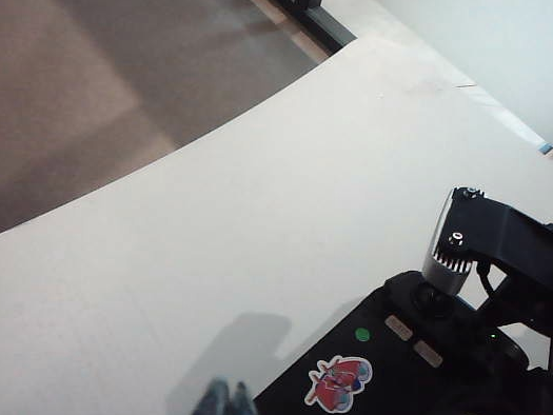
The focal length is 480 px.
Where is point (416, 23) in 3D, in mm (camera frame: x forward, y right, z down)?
(1237, 360, -472)

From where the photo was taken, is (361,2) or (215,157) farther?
(361,2)

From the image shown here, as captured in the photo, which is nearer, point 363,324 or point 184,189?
point 363,324

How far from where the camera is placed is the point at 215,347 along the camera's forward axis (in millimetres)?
337

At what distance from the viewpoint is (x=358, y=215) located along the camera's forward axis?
426 millimetres

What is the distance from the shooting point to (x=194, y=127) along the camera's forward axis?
1.333 metres

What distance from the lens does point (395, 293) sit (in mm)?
347

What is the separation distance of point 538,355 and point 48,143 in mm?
1172

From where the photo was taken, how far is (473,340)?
33.0 cm

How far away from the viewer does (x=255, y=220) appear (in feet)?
1.319

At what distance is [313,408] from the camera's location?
0.298 metres

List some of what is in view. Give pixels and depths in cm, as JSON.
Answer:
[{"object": "white table", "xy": [193, 271], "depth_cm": 36.5}]

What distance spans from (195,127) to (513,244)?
1139mm

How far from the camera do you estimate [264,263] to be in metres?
0.382

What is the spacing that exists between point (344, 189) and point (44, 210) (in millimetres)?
894

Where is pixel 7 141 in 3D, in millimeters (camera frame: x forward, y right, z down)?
(1192, -666, -163)

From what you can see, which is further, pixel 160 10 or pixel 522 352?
pixel 160 10

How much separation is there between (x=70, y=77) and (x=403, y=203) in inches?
47.09
